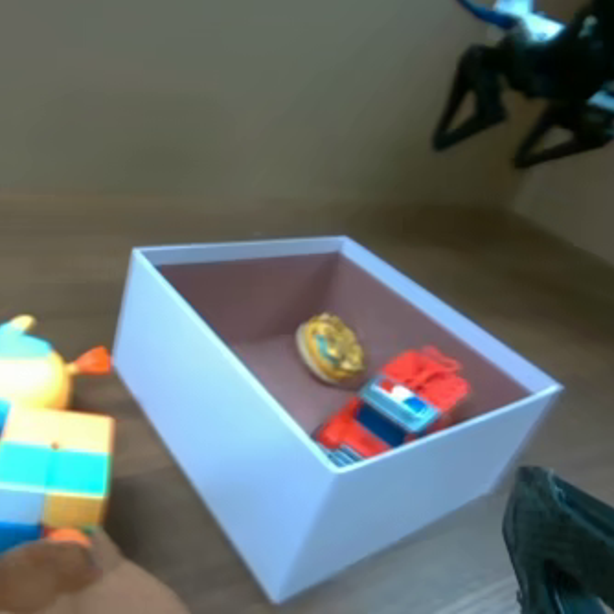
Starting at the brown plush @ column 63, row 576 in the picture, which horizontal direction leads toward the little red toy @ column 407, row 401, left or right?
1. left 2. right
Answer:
2
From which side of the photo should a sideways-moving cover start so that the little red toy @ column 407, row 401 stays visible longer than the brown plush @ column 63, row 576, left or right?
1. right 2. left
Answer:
2
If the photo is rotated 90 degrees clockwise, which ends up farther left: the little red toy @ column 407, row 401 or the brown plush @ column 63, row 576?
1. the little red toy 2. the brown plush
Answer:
2
